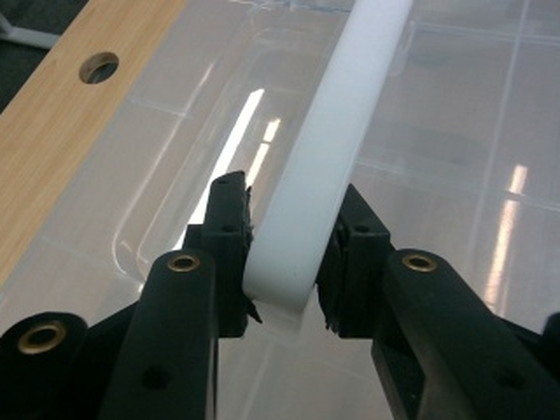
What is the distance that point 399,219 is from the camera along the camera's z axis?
0.302 meters

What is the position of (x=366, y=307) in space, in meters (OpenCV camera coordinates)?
(0.019, 0.022, 0.086)

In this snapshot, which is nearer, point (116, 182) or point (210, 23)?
point (116, 182)

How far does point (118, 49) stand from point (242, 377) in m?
0.383

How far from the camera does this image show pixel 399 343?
0.077m

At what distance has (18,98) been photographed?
415 millimetres

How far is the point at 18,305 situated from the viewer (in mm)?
308

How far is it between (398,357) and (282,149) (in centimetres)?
27.9

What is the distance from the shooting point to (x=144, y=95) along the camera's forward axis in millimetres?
393

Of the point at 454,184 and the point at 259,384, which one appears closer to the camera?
the point at 259,384

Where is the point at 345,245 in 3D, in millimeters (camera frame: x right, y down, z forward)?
(14, 8, 84)

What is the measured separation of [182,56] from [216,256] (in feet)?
1.260

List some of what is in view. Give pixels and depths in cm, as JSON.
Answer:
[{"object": "white handle", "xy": [335, 132], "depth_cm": 9.6}]

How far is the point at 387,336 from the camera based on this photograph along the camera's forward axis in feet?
0.261

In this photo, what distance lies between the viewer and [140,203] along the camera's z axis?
1.105 feet

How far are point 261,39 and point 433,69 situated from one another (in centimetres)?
17.5

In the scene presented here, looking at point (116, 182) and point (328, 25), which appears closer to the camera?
point (116, 182)

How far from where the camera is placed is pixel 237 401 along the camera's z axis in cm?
26.0
